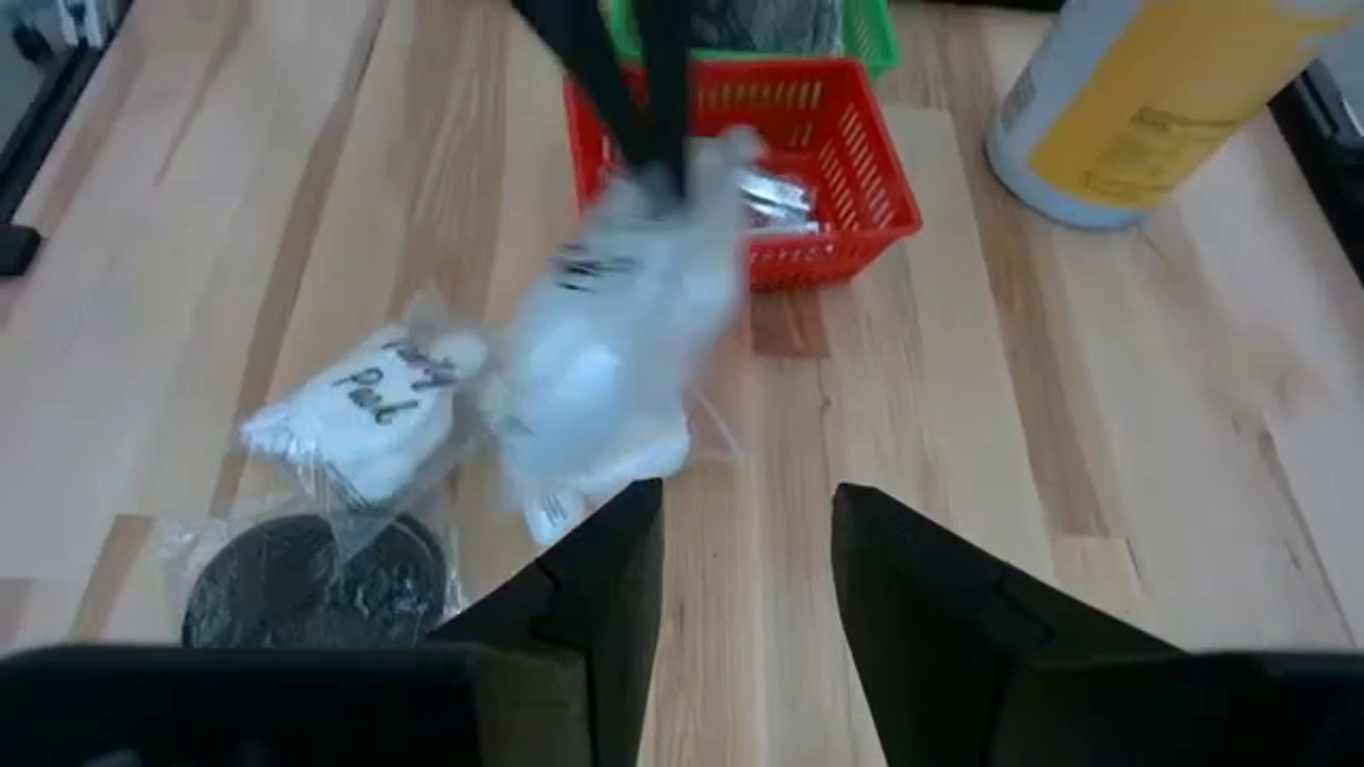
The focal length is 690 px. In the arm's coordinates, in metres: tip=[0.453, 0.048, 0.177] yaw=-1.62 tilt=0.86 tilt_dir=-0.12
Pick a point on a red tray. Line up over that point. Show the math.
Red tray: pixel (802, 99)
Spot straight below the gripper: (666, 659)
Error right in the picture ≈ 0.065 m
Error up in the picture ≈ 0.276 m
Picture right, in the arm's axes = (cos(yaw), sin(yaw)) = (cos(-1.62), sin(-1.62)) = (-0.049, -0.999)
Picture up, in the arm's axes = (-sin(yaw), cos(yaw)) = (0.999, -0.049)
Move = error right * picture right + error up * picture up = 0.065 * (-0.049, -0.999) + 0.276 * (0.999, -0.049) = (0.273, -0.078) m
Target = tip + move = (0.453, 0.048) + (0.273, -0.078) = (0.726, -0.030) m
Length of the move = sqrt(0.273^2 + (-0.078)^2) = 0.284 m
Lined up before the move (within 0.02 m)? 0.284 >= 0.02, so no
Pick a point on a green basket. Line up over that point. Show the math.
Green basket: pixel (883, 52)
Spot straight below the gripper: (666, 659)
Error right in the picture ≈ 0.108 m
Error up in the picture ≈ 0.300 m
Picture right, in the arm's axes = (cos(yaw), sin(yaw)) = (cos(-1.62), sin(-1.62)) = (-0.049, -0.999)
Picture up, in the arm's axes = (-sin(yaw), cos(yaw)) = (0.999, -0.049)
Move = error right * picture right + error up * picture up = 0.108 * (-0.049, -0.999) + 0.300 * (0.999, -0.049) = (0.294, -0.123) m
Target = tip + move = (0.453, 0.048) + (0.294, -0.123) = (0.747, -0.075) m
Length of the move = sqrt(0.294^2 + (-0.123)^2) = 0.319 m
Lined up before the move (within 0.02 m)? 0.319 >= 0.02, so no
